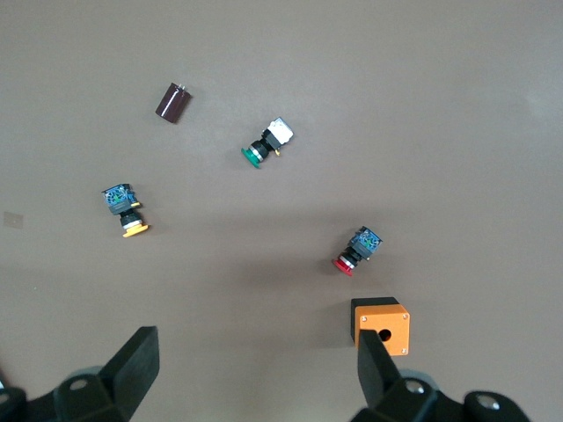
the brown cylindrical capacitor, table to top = 27 millimeters
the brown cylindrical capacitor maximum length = 55 millimeters
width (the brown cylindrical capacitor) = 30 millimeters
